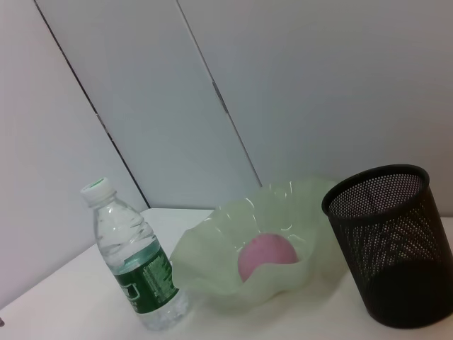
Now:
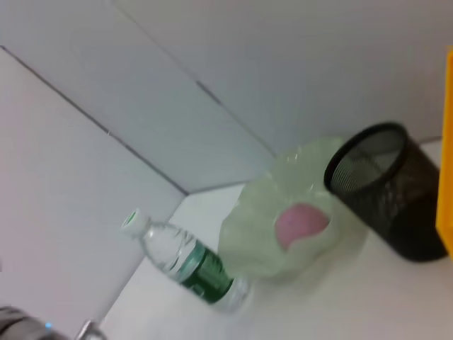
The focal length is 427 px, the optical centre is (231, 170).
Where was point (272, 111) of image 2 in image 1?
[276, 136]
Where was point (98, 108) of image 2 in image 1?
[97, 84]
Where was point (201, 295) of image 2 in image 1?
[134, 299]
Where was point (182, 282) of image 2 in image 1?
[121, 276]
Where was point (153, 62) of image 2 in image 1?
[175, 49]
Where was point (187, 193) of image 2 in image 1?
[149, 206]
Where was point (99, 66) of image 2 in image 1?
[117, 39]
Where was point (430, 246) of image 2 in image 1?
[413, 310]
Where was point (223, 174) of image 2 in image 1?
[197, 193]
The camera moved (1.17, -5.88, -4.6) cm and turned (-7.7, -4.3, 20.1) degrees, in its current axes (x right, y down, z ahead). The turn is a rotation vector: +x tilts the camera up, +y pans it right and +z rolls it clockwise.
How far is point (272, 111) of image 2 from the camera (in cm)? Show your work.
In image 1: (276, 136)
Lens distortion: small
With the camera's turn undone = (276, 136) rotated by (7.7, 4.3, -20.1) degrees = (284, 58)
Disparity in y = 58 - 111 = -53 px
Pixels from centre = 58 - 170 = -112 px
Depth = (focal length · move down - pixels from centre · move ahead) / disparity = (427 · (-5.88) - (-112) · (-4.6)) / (-53) = (-2510.76 - 515.2) / (-53) = -3025.96 / (-53) = 57.1 cm
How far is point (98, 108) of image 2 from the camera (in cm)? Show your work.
In image 1: (97, 84)
Lens distortion: small
With the camera's turn undone = (97, 84) rotated by (7.7, 4.3, -20.1) degrees = (96, 73)
Disparity in y = 73 - 108 = -35 px
Pixels from centre = 73 - 170 = -97 px
Depth = (focal length · move down - pixels from centre · move ahead) / disparity = (427 · (-5.88) - (-97) · (-4.6)) / (-35) = (-2510.76 - 446.2) / (-35) = -2956.96 / (-35) = 84.5 cm
